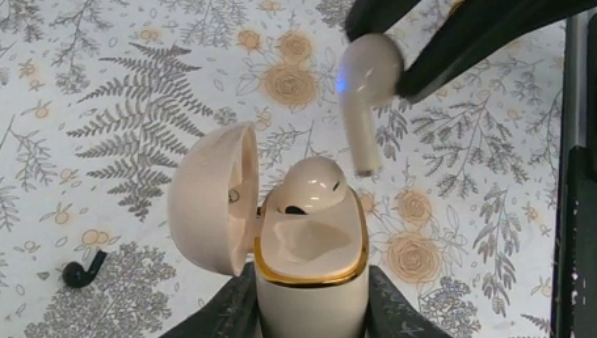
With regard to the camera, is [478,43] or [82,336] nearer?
[478,43]

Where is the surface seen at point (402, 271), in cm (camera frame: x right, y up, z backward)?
(7.4, -7.4, -39.6)

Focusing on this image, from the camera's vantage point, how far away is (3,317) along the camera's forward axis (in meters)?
0.344

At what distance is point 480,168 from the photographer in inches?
17.80

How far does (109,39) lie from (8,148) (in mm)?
121

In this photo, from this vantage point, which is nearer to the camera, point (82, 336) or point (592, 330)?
point (82, 336)

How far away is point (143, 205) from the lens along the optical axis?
395 millimetres

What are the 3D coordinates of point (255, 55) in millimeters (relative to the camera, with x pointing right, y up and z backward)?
(-35, 93, -478)

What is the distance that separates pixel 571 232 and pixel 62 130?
0.393 metres

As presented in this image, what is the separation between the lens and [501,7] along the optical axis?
10.5 centimetres

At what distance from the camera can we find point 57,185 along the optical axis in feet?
1.292

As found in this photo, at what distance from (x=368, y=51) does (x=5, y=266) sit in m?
0.323

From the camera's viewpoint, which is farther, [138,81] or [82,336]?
[138,81]

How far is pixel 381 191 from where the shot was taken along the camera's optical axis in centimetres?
42.8

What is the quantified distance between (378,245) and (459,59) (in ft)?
0.985

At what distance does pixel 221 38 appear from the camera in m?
0.482

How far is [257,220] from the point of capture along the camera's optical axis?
0.397 ft

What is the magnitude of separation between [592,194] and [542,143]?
0.059 m

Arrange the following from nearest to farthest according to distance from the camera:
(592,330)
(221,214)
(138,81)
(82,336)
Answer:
(221,214), (82,336), (592,330), (138,81)

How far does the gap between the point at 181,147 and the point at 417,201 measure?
182 millimetres

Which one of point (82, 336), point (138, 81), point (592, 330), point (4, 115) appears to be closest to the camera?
point (82, 336)

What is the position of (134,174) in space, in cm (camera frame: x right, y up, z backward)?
(-11.6, -0.5, -40.6)

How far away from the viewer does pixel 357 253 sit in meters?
0.107
